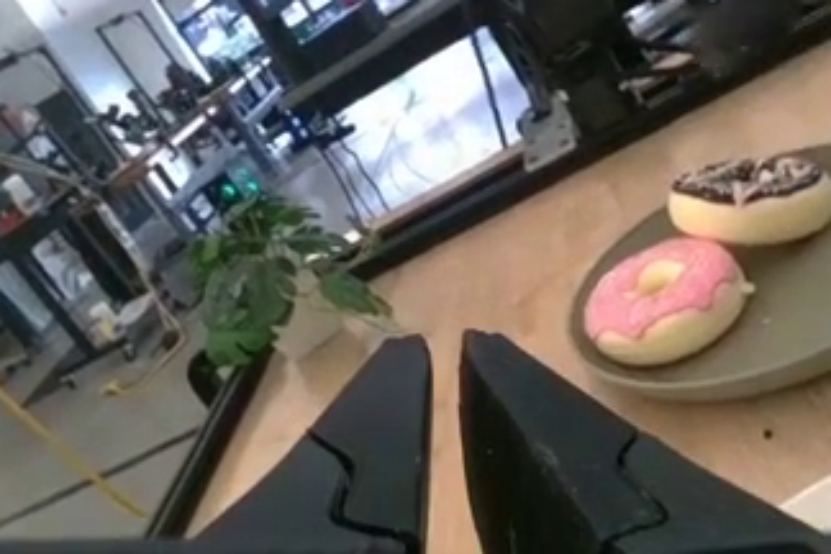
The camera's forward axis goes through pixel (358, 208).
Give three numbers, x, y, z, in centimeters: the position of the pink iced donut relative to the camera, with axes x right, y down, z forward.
(15.3, 4.6, 40.8)
